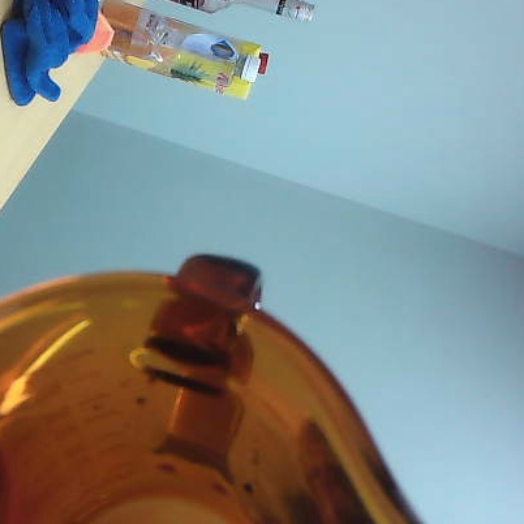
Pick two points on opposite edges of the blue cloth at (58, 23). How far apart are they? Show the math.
True size ≈ 7.9 cm
Edge pixels: (12, 9), (93, 34)
Size in pixels = √((93 − 12)² + (34 − 9)²) = 85 px
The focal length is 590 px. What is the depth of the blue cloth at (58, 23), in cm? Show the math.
Distance from the camera = focal length × true size / size in pixels = 590 × 7.9 / 85 = 54.8 cm
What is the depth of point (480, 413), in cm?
195.1
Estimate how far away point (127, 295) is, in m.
0.077
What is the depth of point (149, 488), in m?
0.104
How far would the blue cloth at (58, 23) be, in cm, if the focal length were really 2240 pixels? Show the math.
Distance from the camera = focal length × true size / size in pixels = 2240 × 7.9 / 85 = 208.2 cm
